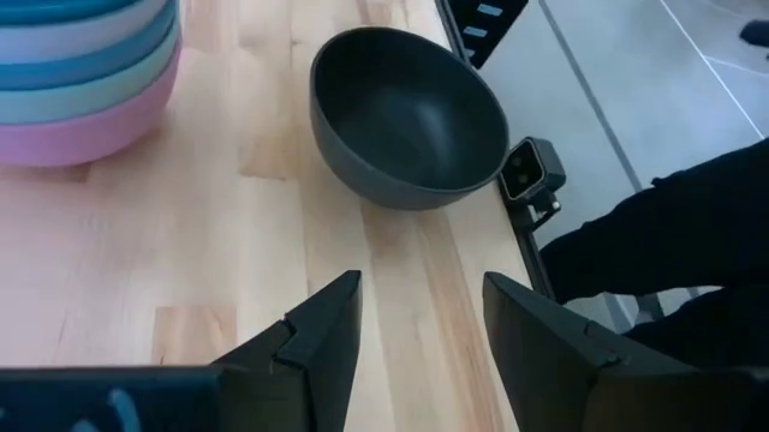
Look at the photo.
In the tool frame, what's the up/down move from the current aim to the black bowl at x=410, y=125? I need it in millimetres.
Up 18 millimeters.
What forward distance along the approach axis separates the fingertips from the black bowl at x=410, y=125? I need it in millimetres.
~239 millimeters.
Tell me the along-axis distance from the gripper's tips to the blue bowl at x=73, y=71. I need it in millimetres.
~75 millimeters.
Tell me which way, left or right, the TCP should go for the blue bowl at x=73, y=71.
Left.
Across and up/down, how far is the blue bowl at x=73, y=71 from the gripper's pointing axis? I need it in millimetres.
Left 141 millimeters and up 59 millimeters.
